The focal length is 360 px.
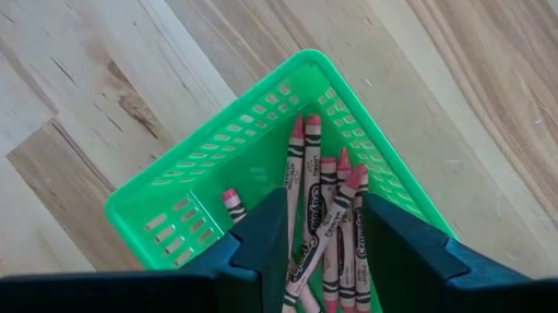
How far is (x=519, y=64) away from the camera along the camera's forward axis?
18.1 centimetres

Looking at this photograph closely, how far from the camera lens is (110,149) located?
0.694ft

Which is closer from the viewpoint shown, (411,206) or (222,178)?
(411,206)

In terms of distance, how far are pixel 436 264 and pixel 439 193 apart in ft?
0.474

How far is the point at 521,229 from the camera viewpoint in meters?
0.191

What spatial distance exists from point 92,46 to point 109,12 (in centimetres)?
2.2

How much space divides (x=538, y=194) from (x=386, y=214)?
155 mm

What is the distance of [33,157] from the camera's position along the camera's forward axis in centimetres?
21.7

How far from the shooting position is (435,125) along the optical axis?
0.190 metres

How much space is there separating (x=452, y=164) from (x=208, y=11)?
0.160 meters

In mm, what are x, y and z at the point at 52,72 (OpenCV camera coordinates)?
(-130, -49, 209)

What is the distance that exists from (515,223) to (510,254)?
0.019m

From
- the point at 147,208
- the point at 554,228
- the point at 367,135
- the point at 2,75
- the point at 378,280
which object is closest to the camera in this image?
the point at 378,280

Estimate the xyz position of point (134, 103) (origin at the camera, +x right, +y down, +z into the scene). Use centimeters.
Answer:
(-8.2, -3.1, 20.7)

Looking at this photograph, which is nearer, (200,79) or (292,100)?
(292,100)

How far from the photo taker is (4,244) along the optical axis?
226 mm

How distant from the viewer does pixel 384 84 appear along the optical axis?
0.190 meters

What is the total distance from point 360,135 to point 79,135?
0.536ft

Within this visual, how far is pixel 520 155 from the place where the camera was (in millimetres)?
186

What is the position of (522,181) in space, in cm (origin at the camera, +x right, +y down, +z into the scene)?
(13.5, 1.4, 18.8)

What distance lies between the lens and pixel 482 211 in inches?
7.57

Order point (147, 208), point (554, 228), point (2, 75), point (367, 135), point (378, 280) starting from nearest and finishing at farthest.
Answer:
1. point (378, 280)
2. point (367, 135)
3. point (147, 208)
4. point (554, 228)
5. point (2, 75)

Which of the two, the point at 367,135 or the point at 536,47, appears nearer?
the point at 367,135
